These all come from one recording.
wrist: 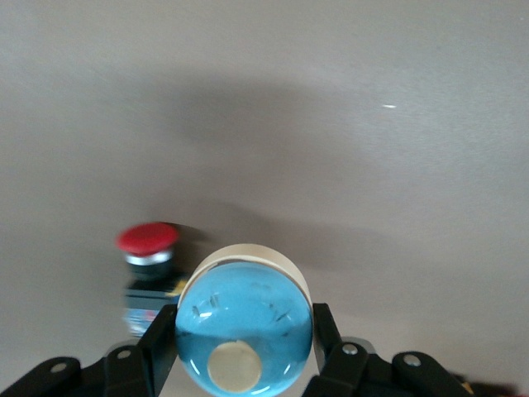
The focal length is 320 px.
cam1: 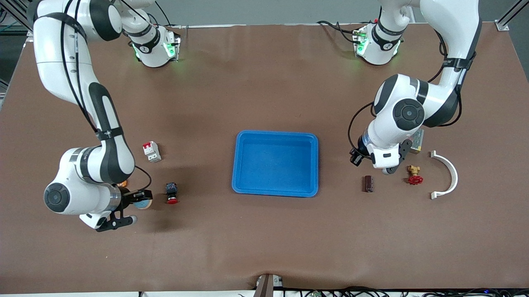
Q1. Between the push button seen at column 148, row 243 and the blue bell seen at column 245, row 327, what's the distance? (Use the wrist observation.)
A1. ~0.116 metres.

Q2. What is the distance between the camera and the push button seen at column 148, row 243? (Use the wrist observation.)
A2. ~0.210 metres.

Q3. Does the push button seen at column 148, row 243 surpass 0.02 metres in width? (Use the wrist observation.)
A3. Yes.

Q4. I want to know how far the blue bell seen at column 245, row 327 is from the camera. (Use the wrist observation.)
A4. ~0.120 metres.

